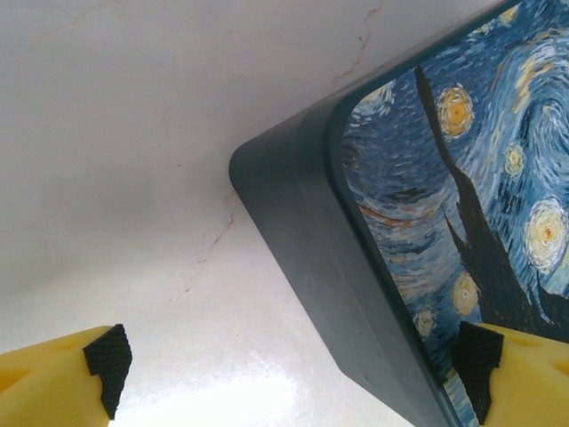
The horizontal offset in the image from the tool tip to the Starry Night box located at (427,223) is 3.2 centimetres to the right.
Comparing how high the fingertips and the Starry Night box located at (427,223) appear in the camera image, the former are lower.
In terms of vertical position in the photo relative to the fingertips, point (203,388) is further down.
